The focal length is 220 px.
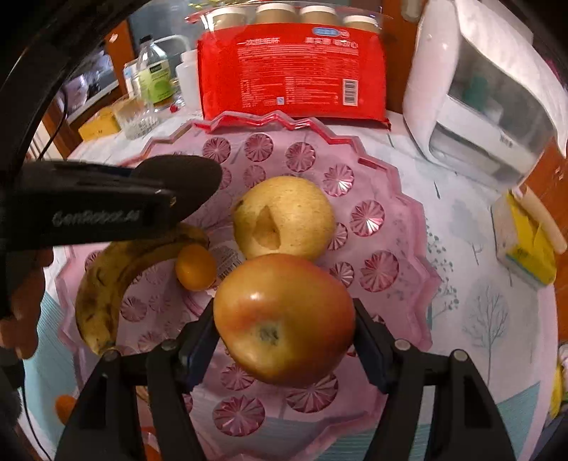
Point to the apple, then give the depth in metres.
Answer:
(284, 319), 0.072 metres

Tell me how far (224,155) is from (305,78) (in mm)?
165

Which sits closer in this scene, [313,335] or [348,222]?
[313,335]

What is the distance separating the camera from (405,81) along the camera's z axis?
288 mm

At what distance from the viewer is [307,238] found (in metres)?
0.13

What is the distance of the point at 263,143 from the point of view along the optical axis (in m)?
0.20

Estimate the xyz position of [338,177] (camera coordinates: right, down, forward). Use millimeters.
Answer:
(45, -56, 174)

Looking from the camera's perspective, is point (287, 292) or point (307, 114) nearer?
point (287, 292)

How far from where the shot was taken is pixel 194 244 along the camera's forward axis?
0.16 meters

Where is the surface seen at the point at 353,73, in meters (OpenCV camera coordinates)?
(0.097, -0.241, 0.225)

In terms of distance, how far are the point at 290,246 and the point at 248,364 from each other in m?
0.07

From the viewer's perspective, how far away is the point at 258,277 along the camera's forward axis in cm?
8.2

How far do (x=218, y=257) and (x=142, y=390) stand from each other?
4.91 inches

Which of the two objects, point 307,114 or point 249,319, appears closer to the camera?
point 249,319

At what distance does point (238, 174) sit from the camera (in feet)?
0.67

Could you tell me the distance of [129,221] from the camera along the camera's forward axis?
6.7 centimetres

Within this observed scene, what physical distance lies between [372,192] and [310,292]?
0.11m

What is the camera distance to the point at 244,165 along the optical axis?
0.666ft
